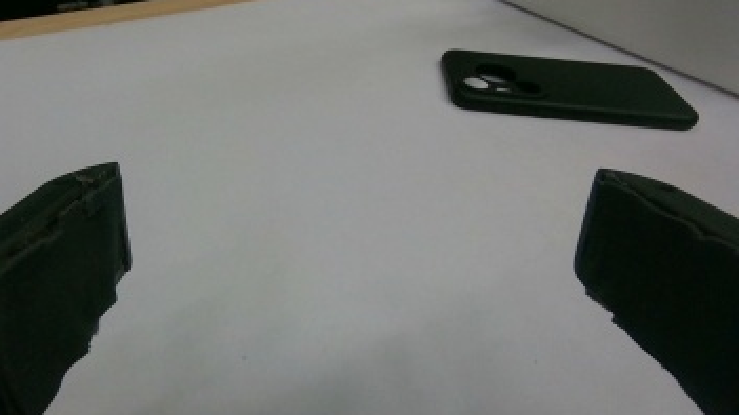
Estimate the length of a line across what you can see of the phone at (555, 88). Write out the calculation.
Actual size ≈ 16.3 cm
Edges: (447, 78), (682, 100)
Size in pixels = √((682 − 447)² + (100 − 78)²) = 236 px
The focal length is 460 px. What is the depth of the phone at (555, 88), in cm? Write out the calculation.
Depth = focal length × actual size ÷ size in pixels = 460 × 16.3 ÷ 236 = 31.8 cm
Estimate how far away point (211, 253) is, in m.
0.206
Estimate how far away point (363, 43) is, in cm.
38.5
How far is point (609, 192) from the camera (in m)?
0.080
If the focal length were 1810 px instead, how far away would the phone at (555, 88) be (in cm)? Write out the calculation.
Depth = focal length × actual size ÷ size in pixels = 1810 × 16.3 ÷ 236 = 125.0 cm
